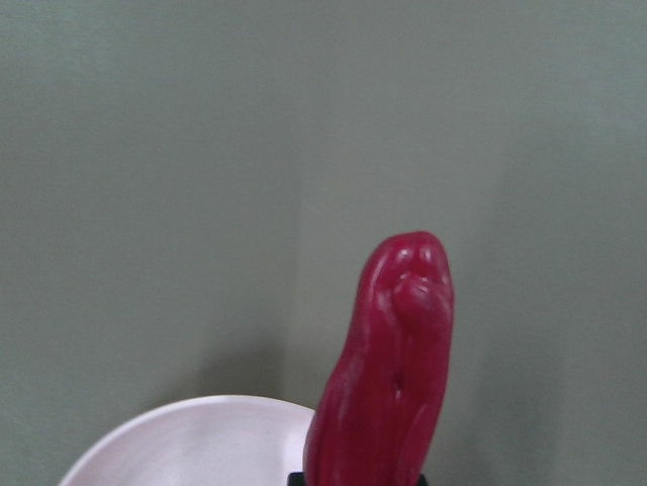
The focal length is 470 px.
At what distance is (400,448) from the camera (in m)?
0.14

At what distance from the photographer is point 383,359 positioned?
14.6 cm

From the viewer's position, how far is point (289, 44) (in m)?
0.23

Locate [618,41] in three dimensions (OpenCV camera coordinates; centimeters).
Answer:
(14.5, -10.0, 22.9)

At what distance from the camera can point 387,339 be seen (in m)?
0.15

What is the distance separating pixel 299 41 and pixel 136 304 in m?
0.15

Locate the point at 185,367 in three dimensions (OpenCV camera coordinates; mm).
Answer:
(-69, 61, 234)

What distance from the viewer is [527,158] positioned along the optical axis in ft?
0.76

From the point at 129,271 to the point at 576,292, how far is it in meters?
0.22

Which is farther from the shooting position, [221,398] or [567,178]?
[567,178]

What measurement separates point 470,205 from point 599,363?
100 millimetres

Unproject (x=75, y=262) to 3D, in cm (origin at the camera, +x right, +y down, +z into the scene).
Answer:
(-12.5, 0.9, 23.7)

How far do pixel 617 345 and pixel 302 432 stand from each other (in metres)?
0.16

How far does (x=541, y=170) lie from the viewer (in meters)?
0.23

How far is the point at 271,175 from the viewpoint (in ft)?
0.77

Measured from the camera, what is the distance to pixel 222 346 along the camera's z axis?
233 millimetres

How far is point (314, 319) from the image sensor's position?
232 mm

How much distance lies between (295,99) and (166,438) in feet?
0.57

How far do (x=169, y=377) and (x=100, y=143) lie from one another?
0.12 meters

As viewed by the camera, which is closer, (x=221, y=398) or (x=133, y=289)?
(x=221, y=398)
